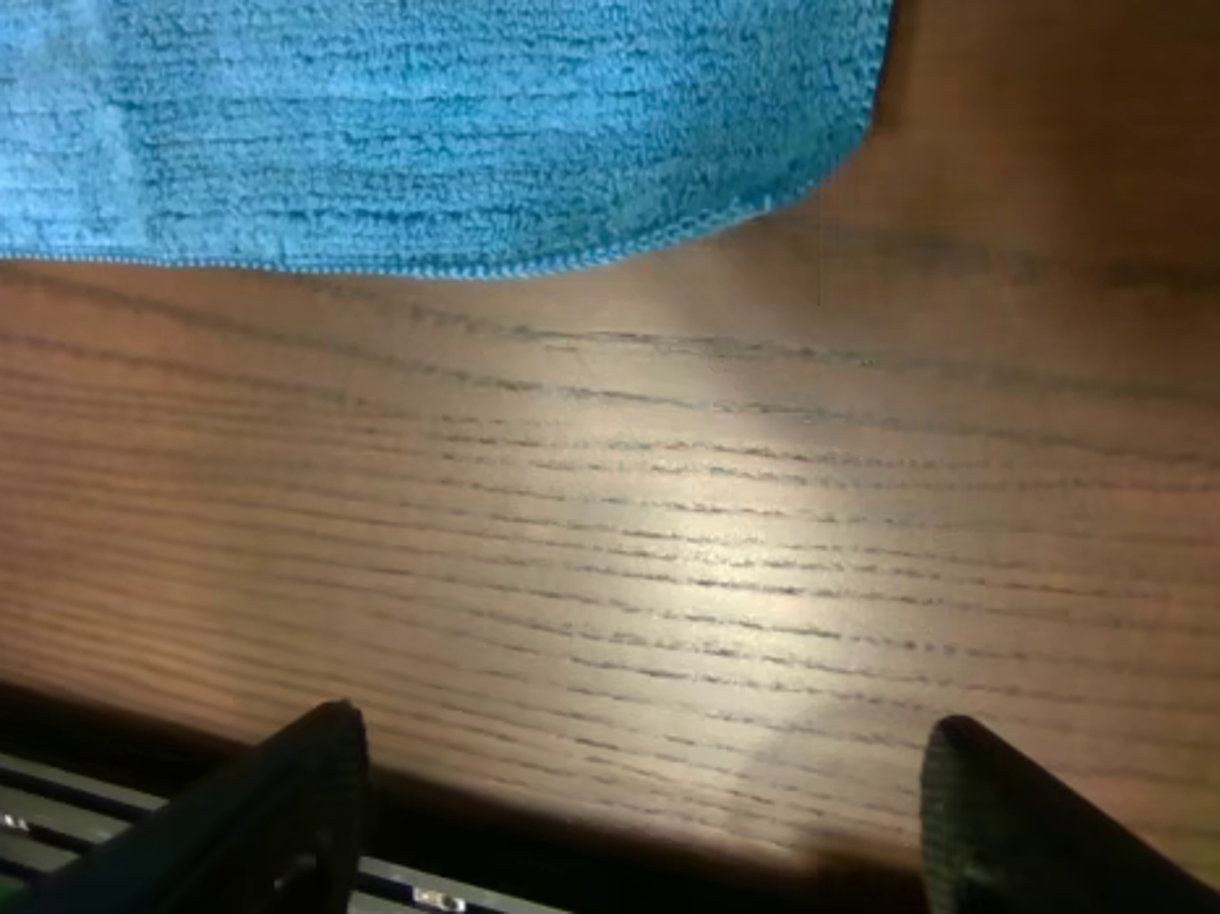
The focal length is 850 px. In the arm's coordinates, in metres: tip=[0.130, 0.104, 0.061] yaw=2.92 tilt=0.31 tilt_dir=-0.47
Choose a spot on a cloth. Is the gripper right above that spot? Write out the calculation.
Cloth: at (445, 139)
Where the gripper would land: (763, 517)
Offset right in the picture ≈ -0.061 m
Offset up in the picture ≈ 0.068 m
Picture right, in the arm's axes = (cos(yaw), sin(yaw)) = (cos(2.92), sin(2.92)) = (-0.976, 0.220)
Picture up, in the arm's axes = (-sin(yaw), cos(yaw)) = (-0.220, -0.976)
Move = offset right · picture right + offset up · picture up = -0.061 · (-0.976, 0.220) + 0.068 · (-0.220, -0.976) = (0.045, -0.080) m
New position = tip + move = (0.130, 0.104) + (0.045, -0.080) = (0.175, 0.024) m
Distance to move = √(0.045² + (-0.080)²) = 0.092 m
Lined up (within 0.02 m)? 0.092 ≥ 0.02, so no
